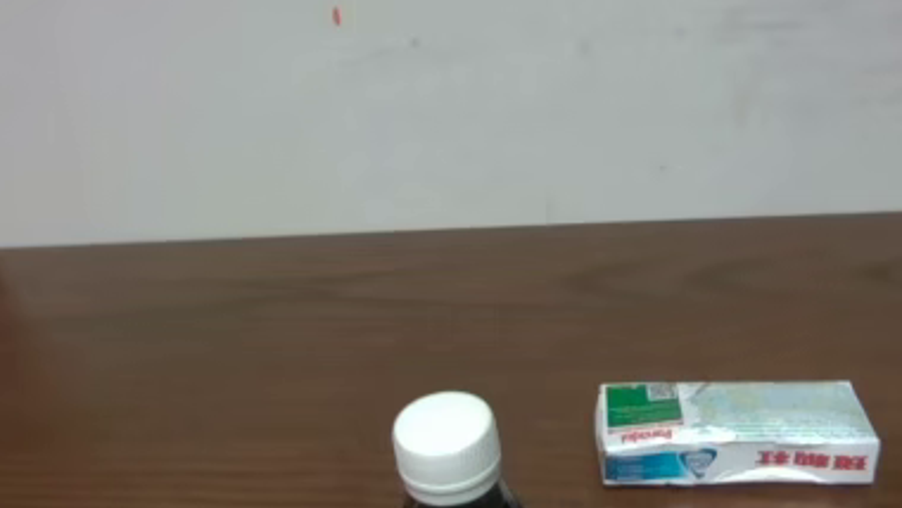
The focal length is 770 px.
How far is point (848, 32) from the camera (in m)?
0.515
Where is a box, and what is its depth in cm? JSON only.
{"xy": [684, 433], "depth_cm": 33.6}
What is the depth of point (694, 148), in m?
0.566
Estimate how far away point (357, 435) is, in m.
0.403
